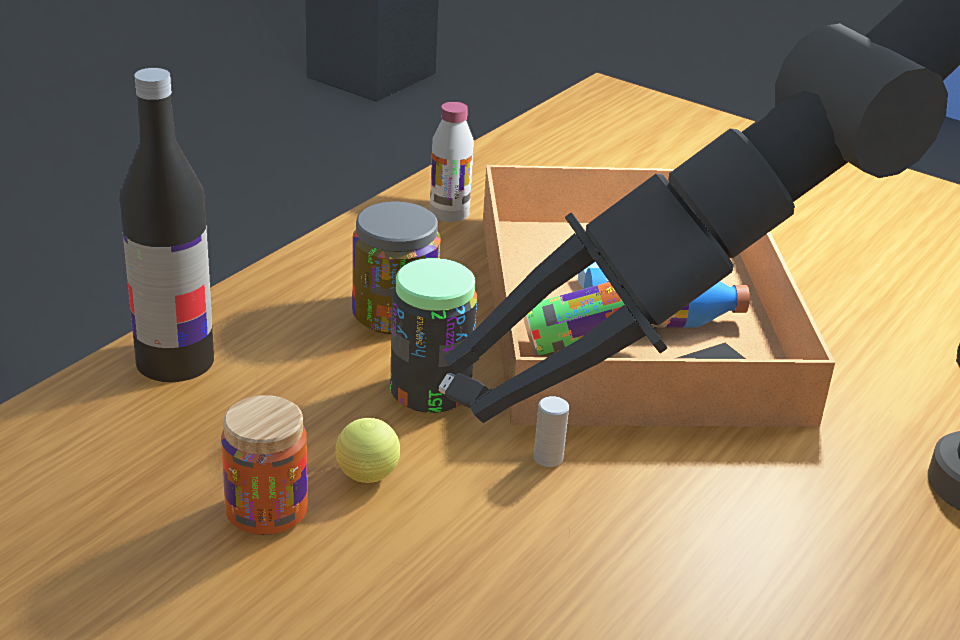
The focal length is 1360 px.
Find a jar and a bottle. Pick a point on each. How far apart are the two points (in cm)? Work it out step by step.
Jar: at (429, 330), depth ≈ 123.5 cm
Bottle: at (165, 244), depth ≈ 123.0 cm
Offset in the image plane ≈ 25.1 cm
Depth offset = 123.5 - 123.0 = 0.5 cm
Straight-line distance = sqrt(offset in the image plane^2 + depth offset^2) = sqrt(25.1^2 + 0.5^2) = 25.1 cm
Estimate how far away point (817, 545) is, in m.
1.164
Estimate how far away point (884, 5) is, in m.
4.409
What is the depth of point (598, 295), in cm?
134.5
